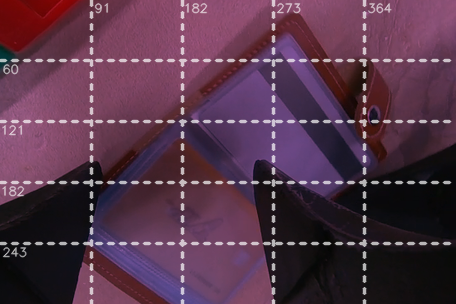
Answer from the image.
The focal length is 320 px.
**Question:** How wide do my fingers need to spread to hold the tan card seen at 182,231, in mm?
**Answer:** 56 mm

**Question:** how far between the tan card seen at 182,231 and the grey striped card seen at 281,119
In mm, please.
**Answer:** 76 mm

